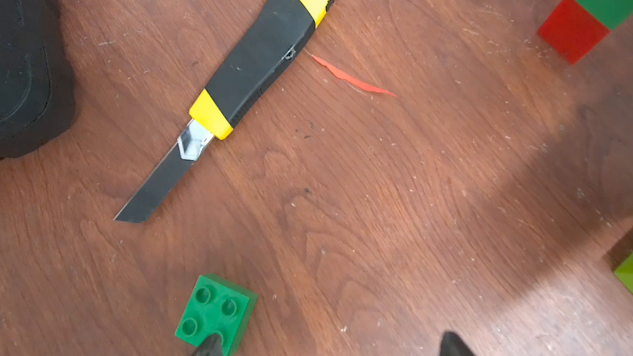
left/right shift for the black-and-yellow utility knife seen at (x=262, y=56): Left: 48 mm
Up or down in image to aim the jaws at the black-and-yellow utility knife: Up
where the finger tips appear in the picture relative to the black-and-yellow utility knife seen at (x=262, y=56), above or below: Below
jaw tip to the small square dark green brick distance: 123 mm
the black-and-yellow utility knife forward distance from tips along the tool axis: 174 mm
